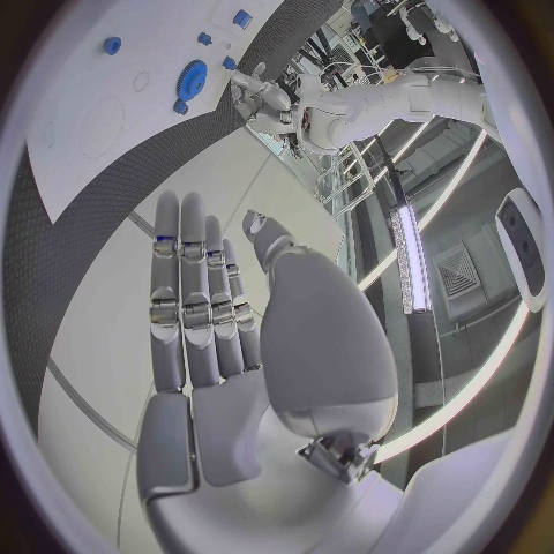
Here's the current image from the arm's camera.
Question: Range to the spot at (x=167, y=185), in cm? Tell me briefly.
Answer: From where the picture was taken, the spot at (x=167, y=185) is about 109.9 centimeters away.

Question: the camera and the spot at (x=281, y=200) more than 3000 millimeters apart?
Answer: no

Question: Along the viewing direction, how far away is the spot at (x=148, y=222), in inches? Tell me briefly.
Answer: The range from the camera to the spot at (x=148, y=222) is 40.0 inches.

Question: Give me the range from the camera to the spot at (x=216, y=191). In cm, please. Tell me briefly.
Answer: The depth of the spot at (x=216, y=191) is 125.0 centimeters.

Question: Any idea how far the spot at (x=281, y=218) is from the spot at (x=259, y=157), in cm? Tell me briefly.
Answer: Going straight from the spot at (x=281, y=218) to the spot at (x=259, y=157) covers 53.0 centimeters.

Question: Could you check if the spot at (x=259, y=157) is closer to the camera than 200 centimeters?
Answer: yes

